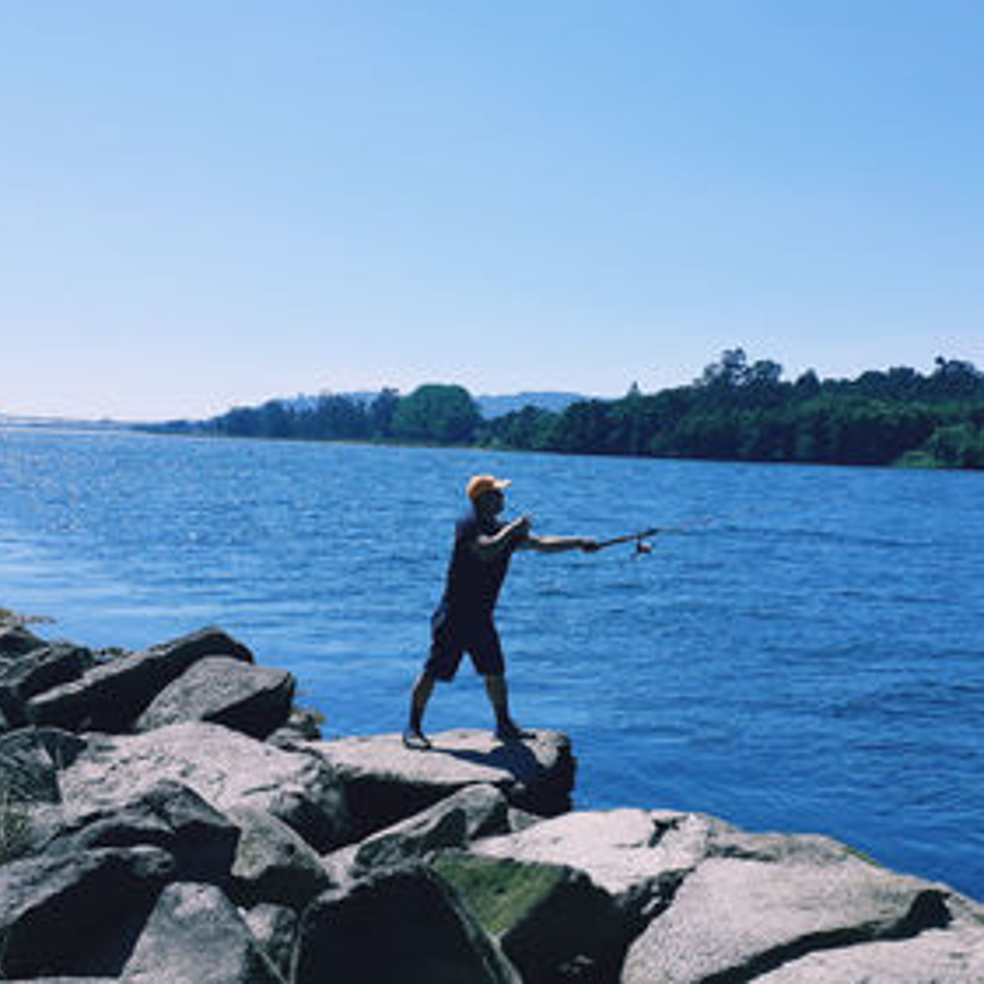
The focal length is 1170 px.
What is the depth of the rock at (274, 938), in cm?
616.8
